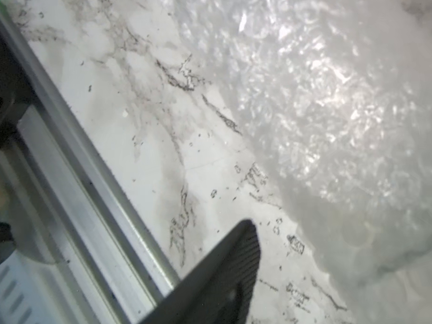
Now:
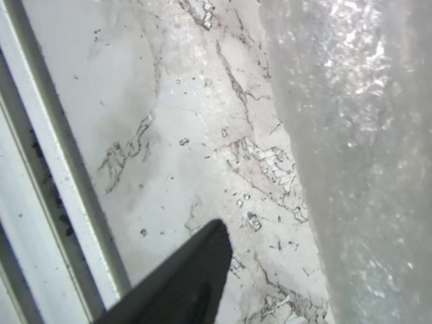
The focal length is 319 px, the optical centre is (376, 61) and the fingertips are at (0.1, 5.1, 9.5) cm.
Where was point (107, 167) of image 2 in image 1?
[174, 243]
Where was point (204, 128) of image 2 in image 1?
[222, 172]
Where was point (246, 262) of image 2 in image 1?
[305, 289]
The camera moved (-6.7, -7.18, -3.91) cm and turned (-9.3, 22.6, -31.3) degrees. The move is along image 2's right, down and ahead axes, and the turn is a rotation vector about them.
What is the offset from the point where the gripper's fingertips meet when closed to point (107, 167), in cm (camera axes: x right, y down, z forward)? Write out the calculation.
In image 1: (174, 243)
Lens distortion: small
Without the rotation = (174, 243) rotated by (9.3, -22.6, 31.3) degrees = (-149, 28)
Disparity in x = -149 − 107 = -256 px
Pixels from centre = -149 − 376 = -525 px
Depth = (focal length × move right − pixels from centre × move ahead) / disparity = (319 × (-6.7) − (-525) × (-3.91)) / (-256) = (-2137.3 − 2052.75) / (-256) = -4190.05 / (-256) = 16.4 cm
Right of the camera ≈ -13.8 cm
Down from the camera ≈ 5.1 cm
Offset = (right, down, depth) − fingertips = (-13.8, 5.1, 16.4) − (0.1, 5.1, 9.5) = (-13.9, 0.0, 6.9) cm
Is that point where the fingertips would close? no
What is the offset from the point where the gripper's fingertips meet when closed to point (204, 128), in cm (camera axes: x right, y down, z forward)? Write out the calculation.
In image 1: (222, 172)
Lens distortion: small
Without the rotation = (222, 172) rotated by (9.3, -22.6, 31.3) degrees = (-9, -21)
Disparity in x = -9 − 204 = -213 px
Pixels from centre = -9 − 376 = -385 px
Depth = (focal length × move right − pixels from centre × move ahead) / disparity = (319 × (-6.7) − (-385) × (-3.91)) / (-213) = (-2137.3 − 1505.35) / (-213) = -3642.65 / (-213) = 17.1 cm
Right of the camera ≈ -9.2 cm
Down from the camera ≈ 3.3 cm
Offset = (right, down, depth) − fingertips = (-9.2, 3.3, 17.1) − (0.1, 5.1, 9.5) = (-9.3, -1.8, 7.6) cm
Is that point where the fingertips would close? no
